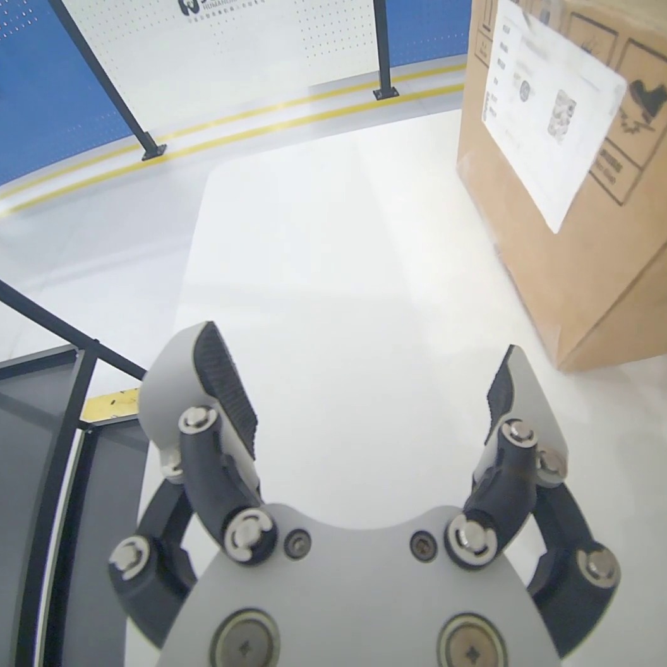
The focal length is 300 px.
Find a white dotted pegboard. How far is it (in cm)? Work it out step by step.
Location: (181, 61)
Opposite edges: (102, 65), (377, 65)
Size in the image = 377 - 102 = 275 px
Real size: about 175.7 cm
Distance from the camera = focal length * real size / size in the image = 300 * 175.7 / 275 = 191.7 cm
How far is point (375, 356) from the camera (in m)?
0.21
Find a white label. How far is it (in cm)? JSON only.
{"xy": [551, 103], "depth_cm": 14.5}
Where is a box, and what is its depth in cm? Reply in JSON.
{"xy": [607, 146], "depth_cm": 11.6}
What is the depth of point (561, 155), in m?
0.15
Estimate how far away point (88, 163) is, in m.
2.07
